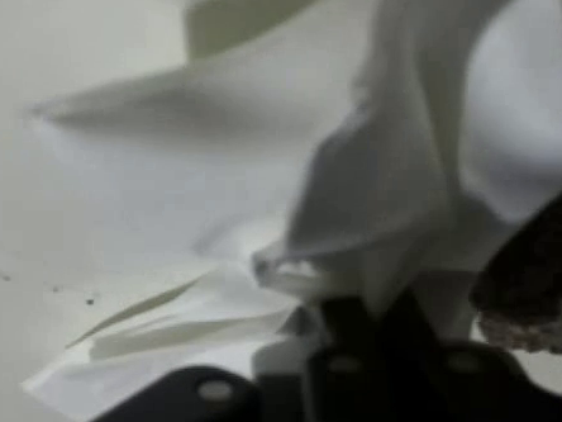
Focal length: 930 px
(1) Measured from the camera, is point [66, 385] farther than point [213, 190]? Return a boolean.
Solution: True
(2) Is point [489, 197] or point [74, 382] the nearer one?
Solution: Point [489, 197].
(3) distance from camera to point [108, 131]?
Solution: Approx. 141 millimetres.
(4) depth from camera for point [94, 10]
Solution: Approx. 126 millimetres.
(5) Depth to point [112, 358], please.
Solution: Approx. 186 millimetres.
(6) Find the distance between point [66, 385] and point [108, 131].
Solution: Approx. 78 millimetres.
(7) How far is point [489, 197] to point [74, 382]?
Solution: Approx. 99 millimetres.
